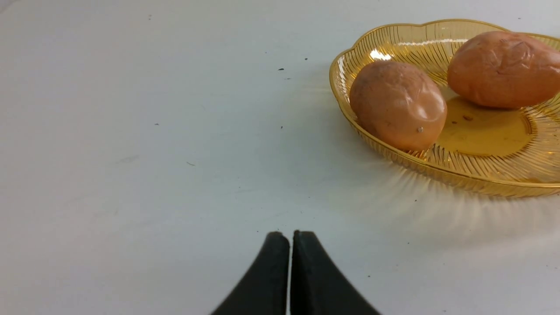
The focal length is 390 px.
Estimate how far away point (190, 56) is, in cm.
43.9
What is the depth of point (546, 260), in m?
0.26
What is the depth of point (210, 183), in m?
0.30
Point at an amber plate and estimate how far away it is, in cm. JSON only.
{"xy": [492, 155], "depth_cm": 31.7}
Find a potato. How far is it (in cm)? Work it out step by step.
Position in the image: (504, 66)
Opposite edges: (503, 31), (503, 108)
Apparent size = 108 - 31 = 77 px
Real size ≈ 6.1 cm
Distance from the camera = focal length × real size / apparent size = 390 × 6.1 / 77 = 30.9 cm
